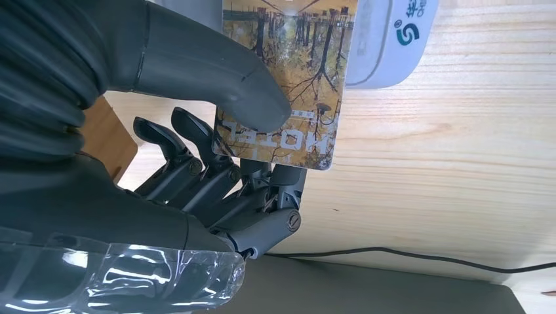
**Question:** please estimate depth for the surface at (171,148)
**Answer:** 17.2 centimeters.

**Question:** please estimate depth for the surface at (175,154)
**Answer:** 17.1 centimeters.

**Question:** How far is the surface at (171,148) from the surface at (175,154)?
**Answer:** 0.4 centimeters.

